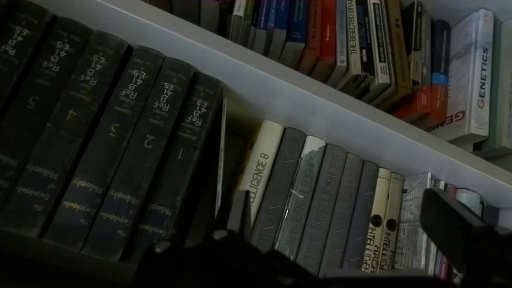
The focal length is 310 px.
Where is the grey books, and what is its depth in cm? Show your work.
Position in the image: (334, 176)
Endpoints: (310, 205), (332, 211)
Apparent size = √((332 − 310)² + (211 − 205)²) = 23 px
True size ≈ 4.1 cm
Depth = focal length × true size / apparent size = 310 × 4.1 / 23 = 55.3 cm
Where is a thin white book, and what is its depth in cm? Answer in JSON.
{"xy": [266, 153], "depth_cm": 54.4}
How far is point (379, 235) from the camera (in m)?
0.564
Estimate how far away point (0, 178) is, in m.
0.379
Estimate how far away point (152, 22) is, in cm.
41.0
